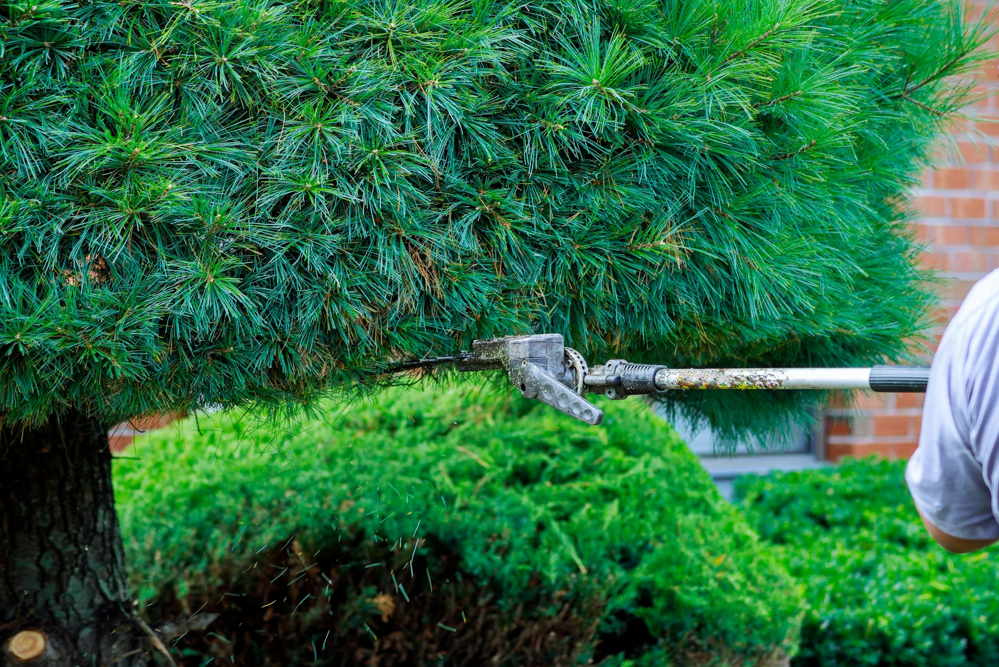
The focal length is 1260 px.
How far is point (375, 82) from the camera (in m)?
1.88
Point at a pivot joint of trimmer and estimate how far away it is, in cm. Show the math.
Pixel: (559, 372)
Edge pixels: (455, 362), (661, 390)
Size in the image = sqrt((661 - 455)**2 + (390 - 362)**2) = 208 px
Physical size ~ 32.3 cm
Depth = focal length * physical size / size in the image = 1260 * 32.3 / 208 = 195.7 cm
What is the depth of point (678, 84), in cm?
202.1
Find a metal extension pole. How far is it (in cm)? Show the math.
Pixel: (629, 378)
Edge pixels: (393, 366), (925, 386)
Size in the image = sqrt((925 - 393)**2 + (386 - 366)**2) = 532 px
Physical size ~ 81.2 cm
Depth = focal length * physical size / size in the image = 1260 * 81.2 / 532 = 192.3 cm
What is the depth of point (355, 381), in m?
2.05
